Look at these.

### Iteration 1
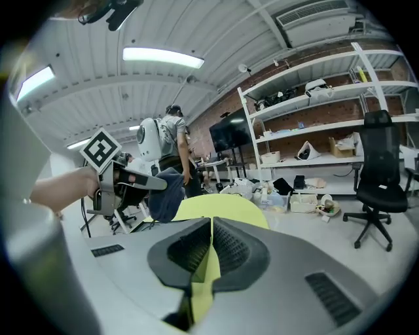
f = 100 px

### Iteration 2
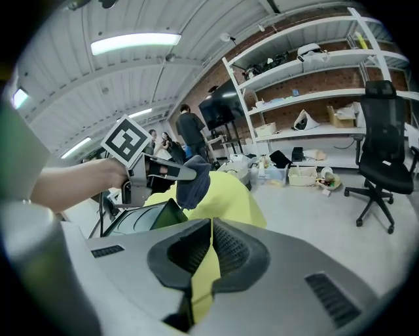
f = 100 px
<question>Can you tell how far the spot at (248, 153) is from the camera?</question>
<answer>255 centimeters</answer>
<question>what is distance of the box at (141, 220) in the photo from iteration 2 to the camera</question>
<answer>22 centimeters</answer>
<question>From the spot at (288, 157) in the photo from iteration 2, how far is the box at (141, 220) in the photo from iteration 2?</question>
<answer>248 centimeters</answer>
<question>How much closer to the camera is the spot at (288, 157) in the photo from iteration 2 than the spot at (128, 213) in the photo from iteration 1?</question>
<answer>52 centimeters</answer>
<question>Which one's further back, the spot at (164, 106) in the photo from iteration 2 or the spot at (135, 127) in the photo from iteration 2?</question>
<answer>the spot at (164, 106) in the photo from iteration 2</answer>
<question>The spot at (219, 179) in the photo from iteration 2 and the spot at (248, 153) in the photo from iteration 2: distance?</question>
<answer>237 centimeters</answer>
